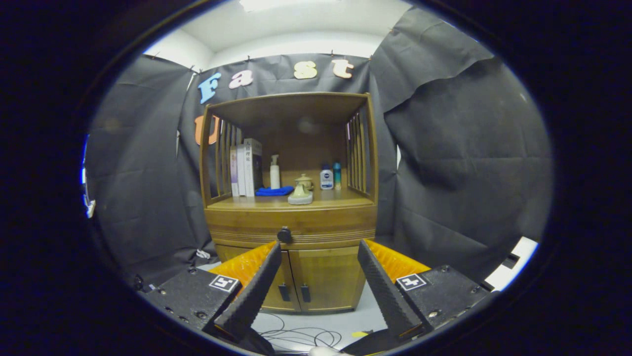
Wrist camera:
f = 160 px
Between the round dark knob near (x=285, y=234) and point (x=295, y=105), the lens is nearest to the round dark knob near (x=285, y=234).
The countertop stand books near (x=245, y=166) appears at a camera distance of 0.60 m.
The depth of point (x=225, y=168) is 0.58 m.
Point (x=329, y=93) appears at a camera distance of 0.42 m.
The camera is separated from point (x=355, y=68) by 0.99 m.
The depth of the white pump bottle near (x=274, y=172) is 0.72 m.
